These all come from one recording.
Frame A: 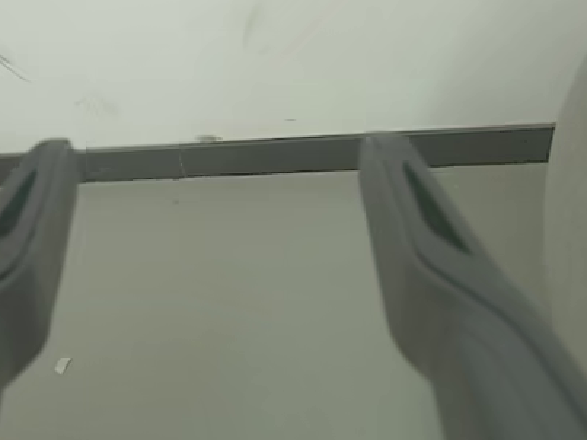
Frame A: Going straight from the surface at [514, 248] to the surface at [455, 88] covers 0.143 m.
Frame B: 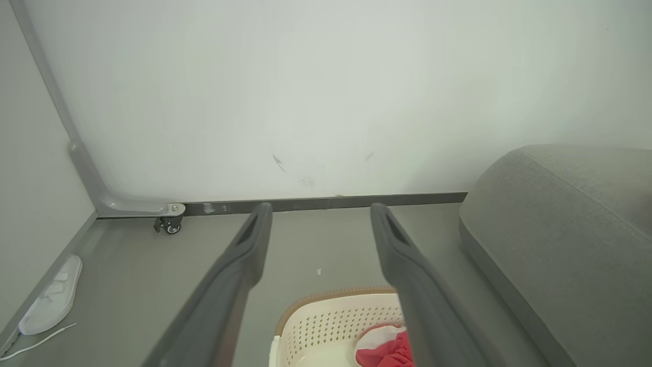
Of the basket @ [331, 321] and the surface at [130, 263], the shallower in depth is the basket @ [331, 321].
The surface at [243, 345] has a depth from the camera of 0.449 m.
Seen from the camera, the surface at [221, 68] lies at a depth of 0.508 m.
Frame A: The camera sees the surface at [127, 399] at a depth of 0.578 m.
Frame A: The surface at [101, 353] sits 0.613 m from the camera.
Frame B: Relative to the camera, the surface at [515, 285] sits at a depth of 0.486 m.
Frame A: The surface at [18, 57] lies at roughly 0.649 m from the camera.
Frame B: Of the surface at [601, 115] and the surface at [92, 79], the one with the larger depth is the surface at [601, 115].
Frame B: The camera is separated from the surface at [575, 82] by 0.662 m.
